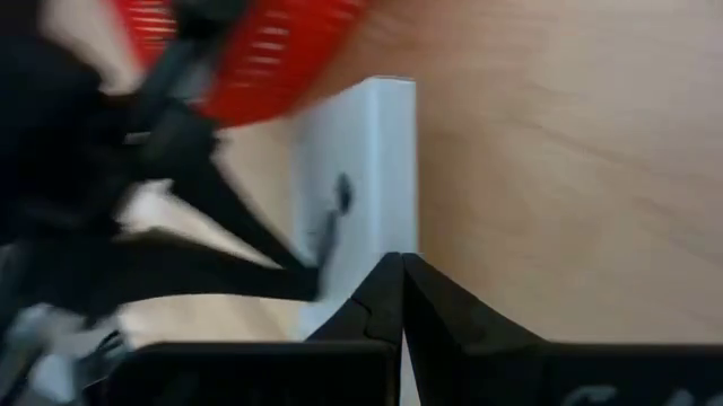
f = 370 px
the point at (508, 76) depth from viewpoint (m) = 0.13
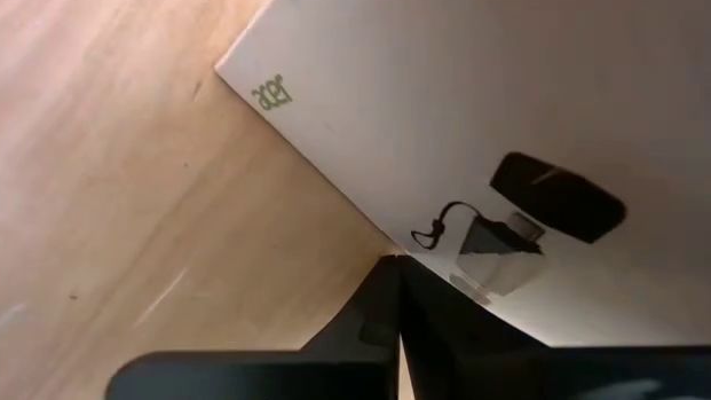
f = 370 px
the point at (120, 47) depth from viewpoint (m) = 0.07
